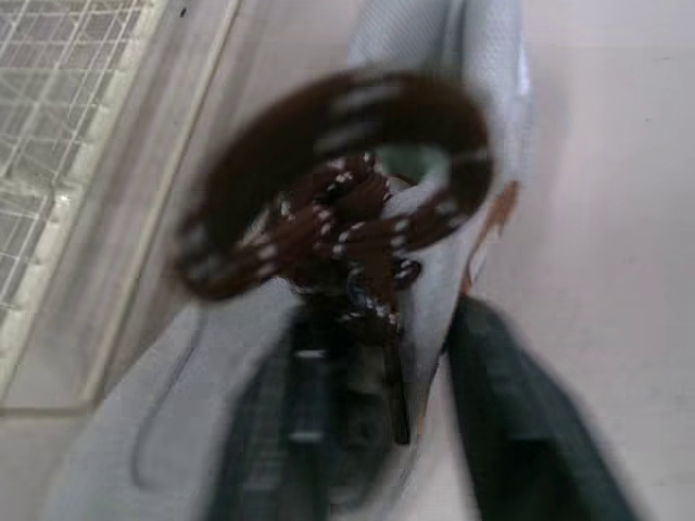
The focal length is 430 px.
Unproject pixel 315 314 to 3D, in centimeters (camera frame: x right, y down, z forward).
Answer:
(-0.6, 1.0, 8.4)

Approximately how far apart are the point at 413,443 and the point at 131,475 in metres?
0.070

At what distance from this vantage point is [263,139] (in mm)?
54

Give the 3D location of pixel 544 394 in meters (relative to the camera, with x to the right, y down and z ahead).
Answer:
(0.032, 0.021, 0.069)

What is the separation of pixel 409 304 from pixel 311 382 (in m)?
0.025

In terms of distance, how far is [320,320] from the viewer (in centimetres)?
8.2

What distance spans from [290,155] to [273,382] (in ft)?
0.116

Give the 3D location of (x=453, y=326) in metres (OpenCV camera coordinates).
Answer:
(0.021, 0.012, 0.085)

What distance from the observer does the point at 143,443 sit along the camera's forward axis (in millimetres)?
107

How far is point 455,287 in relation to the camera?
0.083 metres

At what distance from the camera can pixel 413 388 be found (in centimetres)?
8.5

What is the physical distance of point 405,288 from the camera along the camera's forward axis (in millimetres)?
82

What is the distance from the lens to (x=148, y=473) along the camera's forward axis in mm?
101

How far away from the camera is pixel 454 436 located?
71mm

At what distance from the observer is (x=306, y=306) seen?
86 mm

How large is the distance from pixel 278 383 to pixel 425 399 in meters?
0.032
